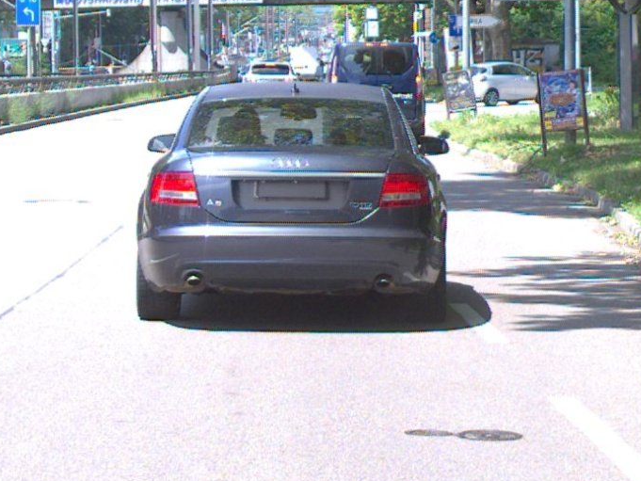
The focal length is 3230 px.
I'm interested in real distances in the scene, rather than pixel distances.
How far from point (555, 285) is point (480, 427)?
953cm

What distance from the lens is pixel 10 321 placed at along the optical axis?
19.4 m

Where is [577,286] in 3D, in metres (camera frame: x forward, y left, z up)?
(23.52, -1.87, -0.33)

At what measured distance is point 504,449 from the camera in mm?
13272

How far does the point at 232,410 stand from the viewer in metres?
14.8

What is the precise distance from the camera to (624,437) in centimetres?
1376

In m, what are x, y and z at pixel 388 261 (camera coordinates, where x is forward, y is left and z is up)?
(17.89, -0.38, -0.11)

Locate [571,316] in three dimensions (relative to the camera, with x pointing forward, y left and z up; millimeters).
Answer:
(20562, -1604, -484)

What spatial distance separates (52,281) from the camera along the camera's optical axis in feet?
76.1

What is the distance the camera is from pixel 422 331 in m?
19.2

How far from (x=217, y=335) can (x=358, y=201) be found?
1.32 meters

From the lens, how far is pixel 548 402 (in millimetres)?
15223

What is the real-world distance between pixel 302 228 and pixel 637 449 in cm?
483

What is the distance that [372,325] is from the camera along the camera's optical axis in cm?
1973

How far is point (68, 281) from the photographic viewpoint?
23.3m

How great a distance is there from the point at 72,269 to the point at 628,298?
15.3ft
